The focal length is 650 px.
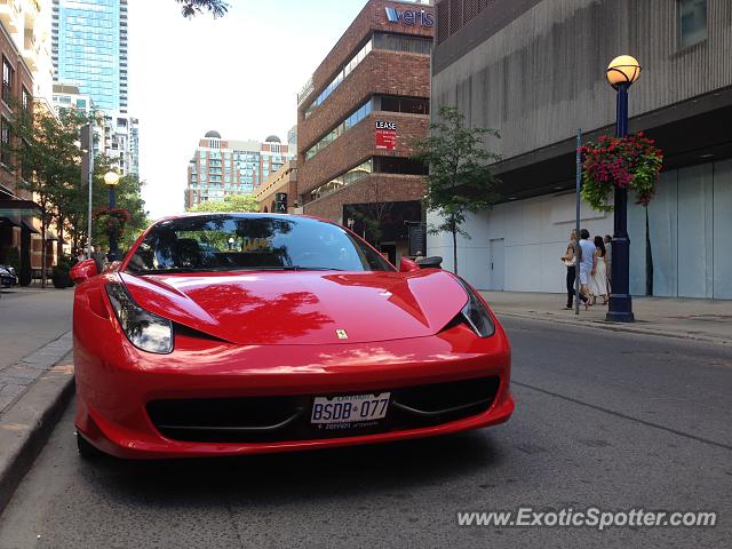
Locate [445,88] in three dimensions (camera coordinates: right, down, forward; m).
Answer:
(3.53, -8.24, 28.95)

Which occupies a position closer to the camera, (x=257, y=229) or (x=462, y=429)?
(x=462, y=429)

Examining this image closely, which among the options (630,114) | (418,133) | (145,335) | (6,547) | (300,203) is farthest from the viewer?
(300,203)

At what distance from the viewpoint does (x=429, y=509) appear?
2576 millimetres

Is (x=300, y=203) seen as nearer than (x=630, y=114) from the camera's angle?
No

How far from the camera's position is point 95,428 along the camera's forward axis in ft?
9.12

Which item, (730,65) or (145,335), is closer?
(145,335)

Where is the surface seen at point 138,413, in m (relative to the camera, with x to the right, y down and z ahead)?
(-0.90, 0.55, 2.59)

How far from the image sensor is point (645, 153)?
1165cm

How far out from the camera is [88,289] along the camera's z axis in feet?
11.2

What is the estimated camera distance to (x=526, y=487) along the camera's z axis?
283 cm

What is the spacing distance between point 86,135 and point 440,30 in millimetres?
16486

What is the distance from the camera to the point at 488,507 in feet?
8.52

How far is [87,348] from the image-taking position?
9.67 feet

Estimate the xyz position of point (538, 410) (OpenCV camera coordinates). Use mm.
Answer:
(1157, 911, 4387)

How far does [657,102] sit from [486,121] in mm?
9148

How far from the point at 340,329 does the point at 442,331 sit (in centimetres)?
48

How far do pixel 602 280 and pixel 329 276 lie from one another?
13.8 metres

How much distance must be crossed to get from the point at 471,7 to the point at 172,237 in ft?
85.3

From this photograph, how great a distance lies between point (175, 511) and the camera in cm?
259

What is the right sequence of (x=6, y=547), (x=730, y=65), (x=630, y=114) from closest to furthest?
(x=6, y=547) < (x=730, y=65) < (x=630, y=114)

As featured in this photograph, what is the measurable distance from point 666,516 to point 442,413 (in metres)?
0.94

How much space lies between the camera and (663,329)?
10.1 m
